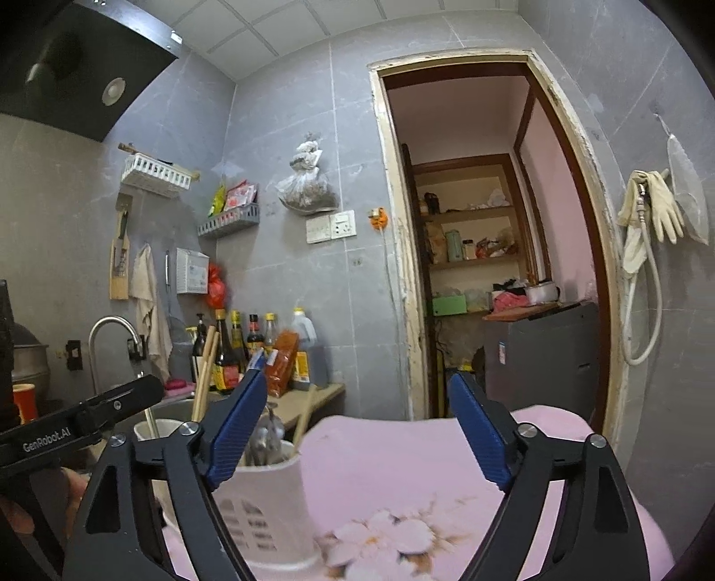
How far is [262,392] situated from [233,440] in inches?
1.13

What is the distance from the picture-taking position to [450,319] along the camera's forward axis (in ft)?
6.566

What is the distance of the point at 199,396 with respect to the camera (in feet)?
0.778

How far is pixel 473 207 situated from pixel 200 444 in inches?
86.95

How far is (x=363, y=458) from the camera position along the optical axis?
14.16 inches

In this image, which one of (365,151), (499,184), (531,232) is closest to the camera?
(365,151)

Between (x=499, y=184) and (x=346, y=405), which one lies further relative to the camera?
(x=499, y=184)

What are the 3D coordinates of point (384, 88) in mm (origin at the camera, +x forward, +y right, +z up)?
(884, 125, 865)

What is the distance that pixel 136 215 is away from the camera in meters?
0.679

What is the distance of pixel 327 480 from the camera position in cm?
31.1

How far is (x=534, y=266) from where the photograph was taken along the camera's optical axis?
1678mm

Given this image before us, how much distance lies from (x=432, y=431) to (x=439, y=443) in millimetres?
44

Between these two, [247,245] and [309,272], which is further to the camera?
[247,245]

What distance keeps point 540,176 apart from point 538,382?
1269 mm

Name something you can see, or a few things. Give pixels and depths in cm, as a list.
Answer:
- doorway [487, 233]: 195.6 cm
- caddy [264, 505]: 14.5 cm

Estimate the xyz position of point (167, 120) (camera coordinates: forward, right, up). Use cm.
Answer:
(74.7, -76.7, 72.8)

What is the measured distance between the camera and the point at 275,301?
94.4 cm

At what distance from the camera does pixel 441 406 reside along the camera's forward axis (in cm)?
168.6
